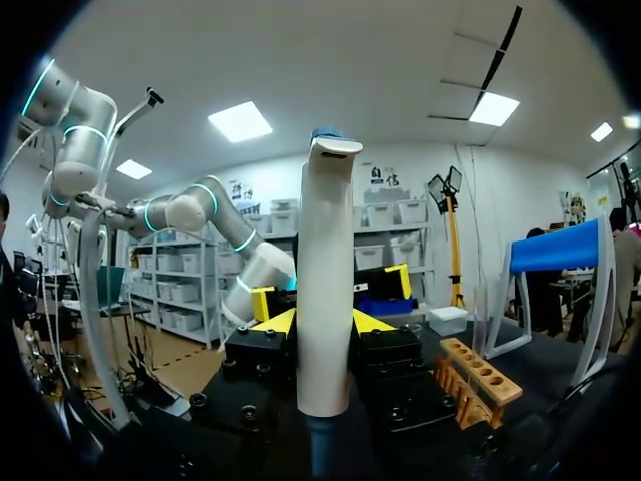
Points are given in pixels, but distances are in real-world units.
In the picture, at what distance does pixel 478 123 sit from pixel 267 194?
10.125ft

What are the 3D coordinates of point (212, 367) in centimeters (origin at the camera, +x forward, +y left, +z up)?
(160.1, 113.1, -134.3)

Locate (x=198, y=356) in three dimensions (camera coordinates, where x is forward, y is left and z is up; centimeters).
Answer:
(180.1, 144.0, -139.4)

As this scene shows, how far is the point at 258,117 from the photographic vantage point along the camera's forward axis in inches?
78.85

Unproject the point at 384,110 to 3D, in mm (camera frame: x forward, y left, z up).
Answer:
(2009, -660, 1376)

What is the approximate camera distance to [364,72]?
147.0 centimetres

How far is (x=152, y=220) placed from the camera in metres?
0.541

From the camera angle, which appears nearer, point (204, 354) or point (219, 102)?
point (219, 102)

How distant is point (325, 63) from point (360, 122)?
38.39 inches

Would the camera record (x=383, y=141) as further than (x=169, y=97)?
Yes

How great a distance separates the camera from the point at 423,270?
1.847 m

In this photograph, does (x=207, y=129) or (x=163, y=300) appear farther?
(x=163, y=300)

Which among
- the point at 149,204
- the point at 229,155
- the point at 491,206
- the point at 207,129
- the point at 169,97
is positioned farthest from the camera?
the point at 229,155

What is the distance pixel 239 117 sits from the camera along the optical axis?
194.8cm

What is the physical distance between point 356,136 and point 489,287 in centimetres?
266.5

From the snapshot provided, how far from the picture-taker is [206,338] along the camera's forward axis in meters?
2.120

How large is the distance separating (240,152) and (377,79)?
81.60 inches

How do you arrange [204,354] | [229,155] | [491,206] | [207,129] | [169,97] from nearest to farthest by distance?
[169,97] < [204,354] < [207,129] < [491,206] < [229,155]

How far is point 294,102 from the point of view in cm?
186.8

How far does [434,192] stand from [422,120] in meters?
0.918

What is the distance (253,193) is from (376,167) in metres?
1.744

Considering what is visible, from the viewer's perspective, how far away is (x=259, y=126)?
85.05 inches

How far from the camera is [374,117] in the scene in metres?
2.144
